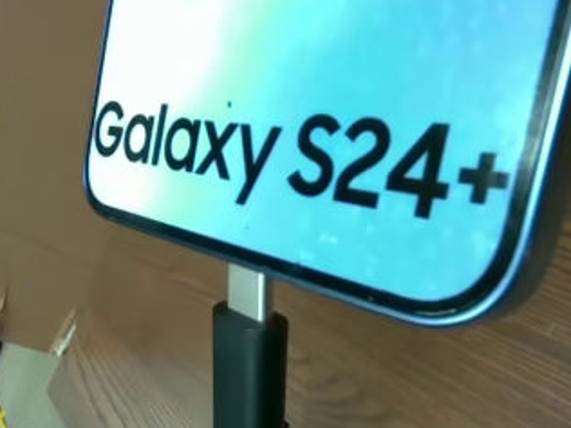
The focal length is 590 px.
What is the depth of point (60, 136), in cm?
78.9
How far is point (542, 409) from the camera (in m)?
0.35
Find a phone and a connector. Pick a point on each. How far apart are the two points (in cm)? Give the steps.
Phone: at (356, 87), depth ≈ 6.2 cm
Connector: at (250, 374), depth ≈ 8.4 cm
Gap in the image plane ≈ 3.6 cm
Depth gap = 8.4 - 6.2 = 2.2 cm
Total distance = √(gap in the image plane² + depth gap²) = √(3.6² + 2.2²) = 4.2 cm
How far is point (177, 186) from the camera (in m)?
0.08
